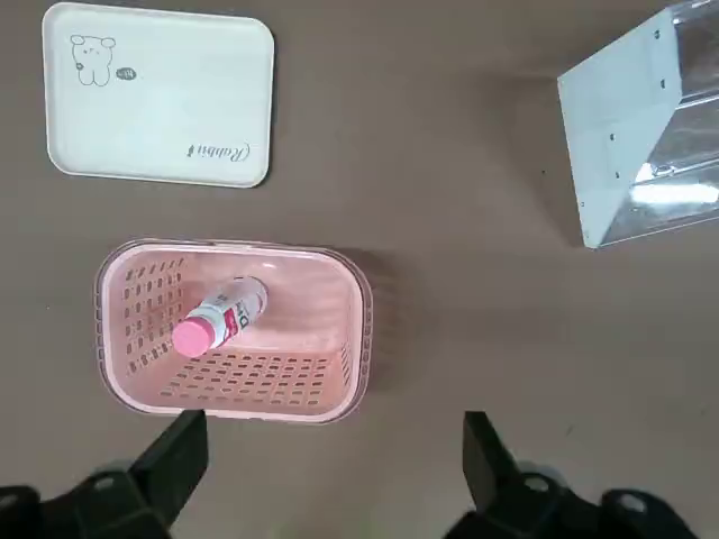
How far away from the viewer does point 185,307 sit? Tell me briefly.
=> Roughly 63.3 centimeters.
Estimate how far from the lens point 443,192 is. Tell me briefly.
=> 61.7 centimeters.
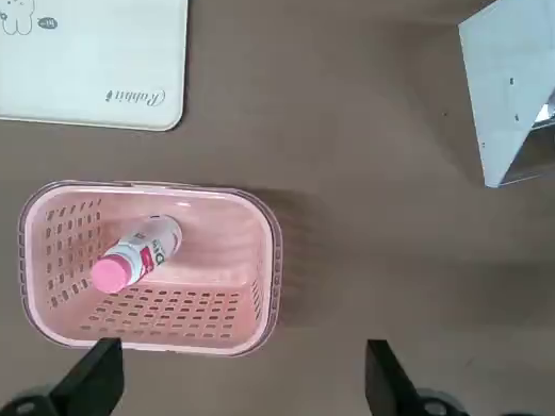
How far away from the viewer does point 92,294 sit? Tell me briefly.
=> Roughly 57.3 centimeters.
Estimate how far from the lens point 296,316 is. Tell me briefly.
=> 65.7 centimeters.
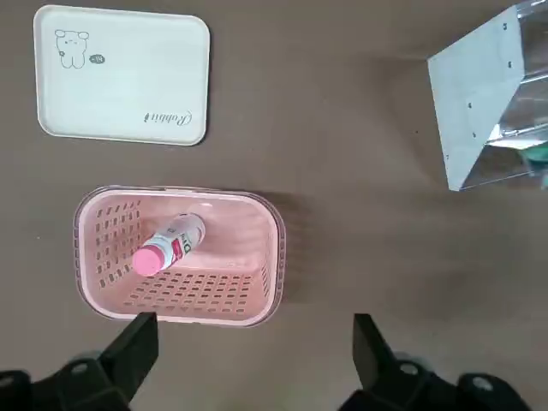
How far away from the viewer does point 458,30 sit? Tell me briefly.
=> Roughly 57.6 centimeters.
Estimate how far from the lens point 247,256 is. Tell me briefly.
=> 64.3 centimeters.
